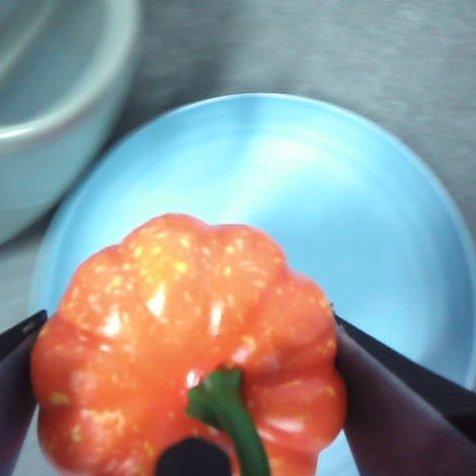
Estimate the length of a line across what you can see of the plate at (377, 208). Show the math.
Real size ≈ 18.9 cm
Edges: (79, 188), (475, 256)
Apparent size = √((475 − 79)² + (256 − 188)²) = 402 px
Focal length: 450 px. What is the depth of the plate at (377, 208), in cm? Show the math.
Depth = focal length × real size ÷ apparent size = 450 × 18.9 ÷ 402 = 21.2 cm
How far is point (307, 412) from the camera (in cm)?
9.5
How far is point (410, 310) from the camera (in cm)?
22.3
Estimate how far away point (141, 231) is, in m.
0.105
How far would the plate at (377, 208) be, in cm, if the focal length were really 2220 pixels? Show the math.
Depth = focal length × real size ÷ apparent size = 2220 × 18.9 ÷ 402 = 104.4 cm
